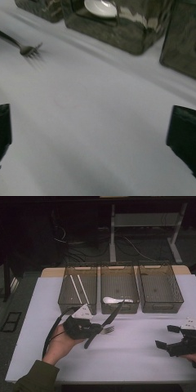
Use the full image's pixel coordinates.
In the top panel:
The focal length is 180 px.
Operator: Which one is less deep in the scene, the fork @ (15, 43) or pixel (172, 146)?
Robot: Pixel (172, 146)
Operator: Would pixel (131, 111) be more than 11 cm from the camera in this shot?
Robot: Yes
